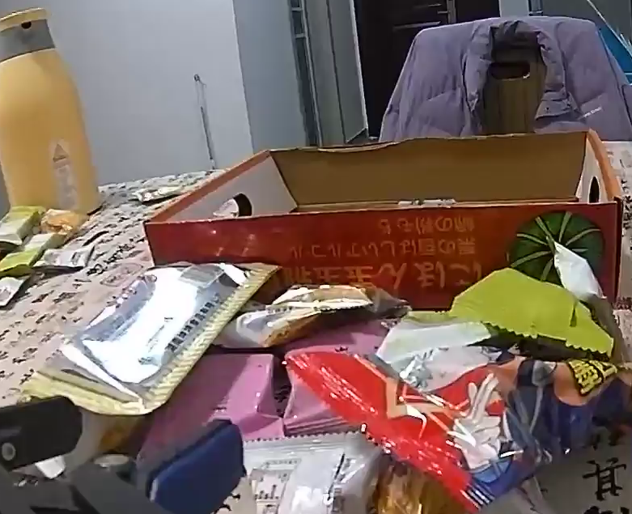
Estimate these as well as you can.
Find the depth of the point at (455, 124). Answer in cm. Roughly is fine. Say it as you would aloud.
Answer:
one hundred twenty-nine centimetres
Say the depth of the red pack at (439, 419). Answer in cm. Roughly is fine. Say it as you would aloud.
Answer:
seventeen centimetres
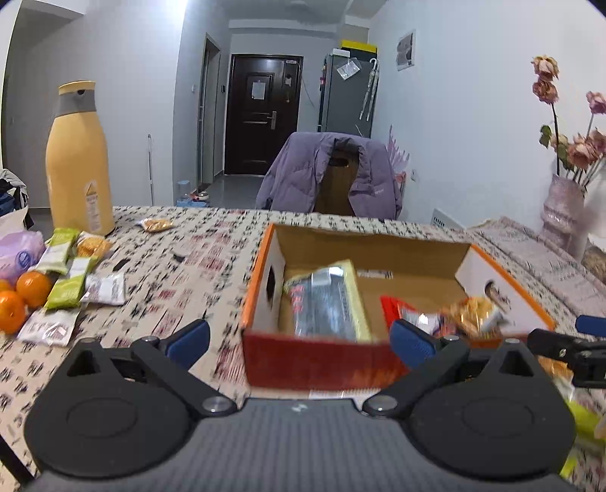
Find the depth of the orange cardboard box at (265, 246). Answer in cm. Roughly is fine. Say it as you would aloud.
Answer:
thirty-one centimetres
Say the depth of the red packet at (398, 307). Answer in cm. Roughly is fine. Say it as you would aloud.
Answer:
twenty-nine centimetres
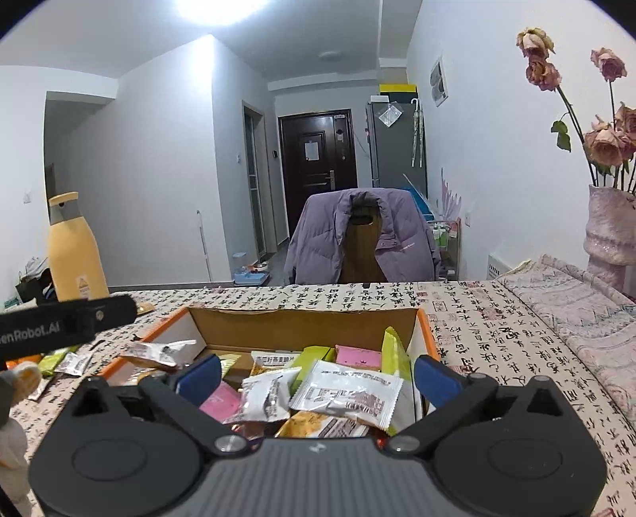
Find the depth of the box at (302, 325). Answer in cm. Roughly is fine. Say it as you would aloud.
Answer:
thirty-seven centimetres
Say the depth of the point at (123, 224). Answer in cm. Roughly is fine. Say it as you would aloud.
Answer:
two hundred seventy-five centimetres
